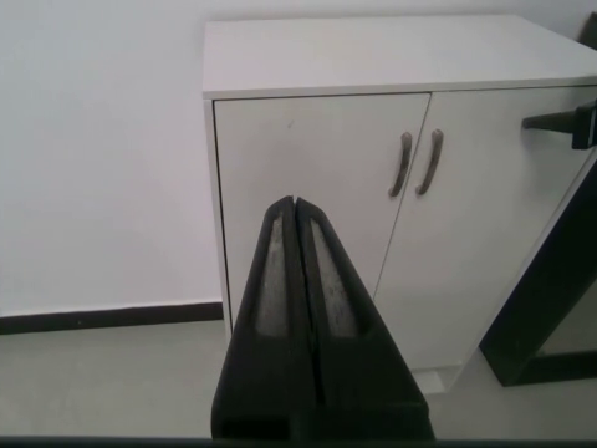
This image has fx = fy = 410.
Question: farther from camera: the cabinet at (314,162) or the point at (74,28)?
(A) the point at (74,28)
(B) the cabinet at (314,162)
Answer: A

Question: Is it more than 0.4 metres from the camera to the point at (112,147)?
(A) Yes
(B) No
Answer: A

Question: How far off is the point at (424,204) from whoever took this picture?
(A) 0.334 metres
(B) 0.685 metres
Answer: B

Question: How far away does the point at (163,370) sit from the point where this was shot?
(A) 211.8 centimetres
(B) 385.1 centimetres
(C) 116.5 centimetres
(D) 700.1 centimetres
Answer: C

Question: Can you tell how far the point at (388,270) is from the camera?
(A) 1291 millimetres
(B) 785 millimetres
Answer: B

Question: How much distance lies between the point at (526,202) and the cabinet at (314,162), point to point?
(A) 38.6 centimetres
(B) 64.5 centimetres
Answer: A

